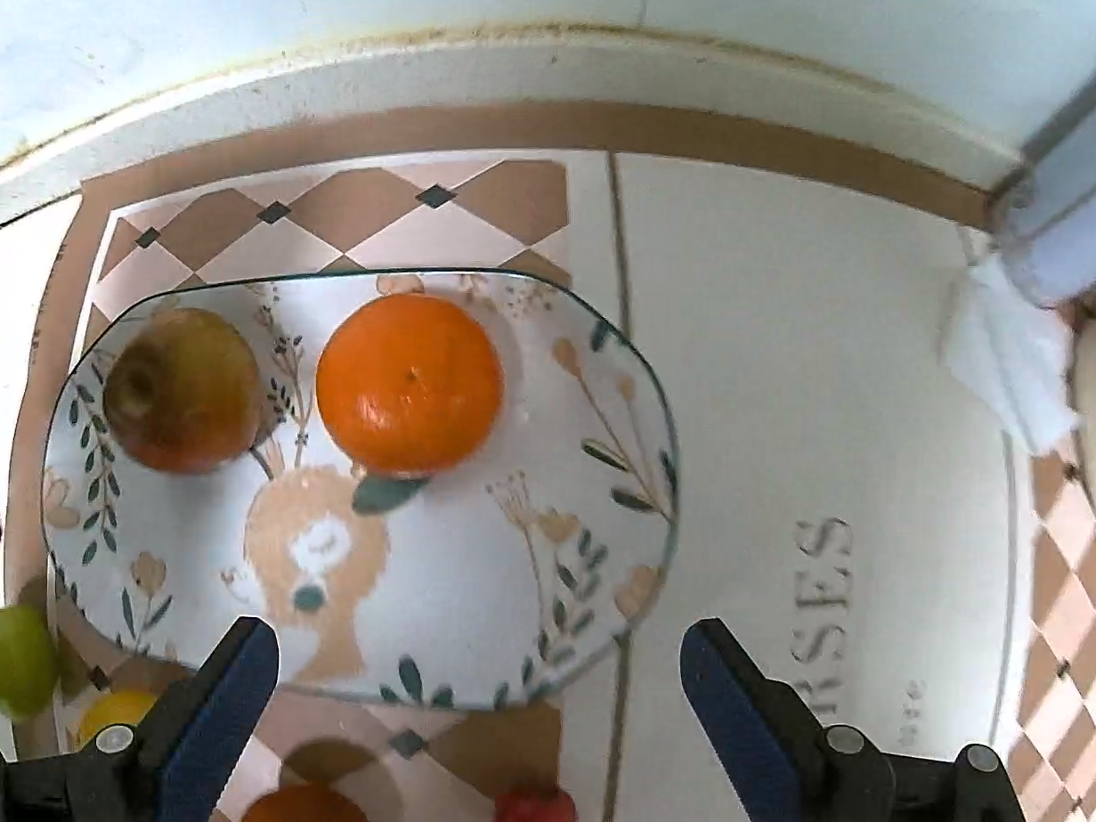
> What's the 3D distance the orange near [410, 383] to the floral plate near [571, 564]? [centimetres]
8.7 centimetres.
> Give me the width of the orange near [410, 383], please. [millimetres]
60 millimetres.
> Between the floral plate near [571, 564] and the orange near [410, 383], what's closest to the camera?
The orange.
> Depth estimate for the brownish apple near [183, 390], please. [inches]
6.6 inches.
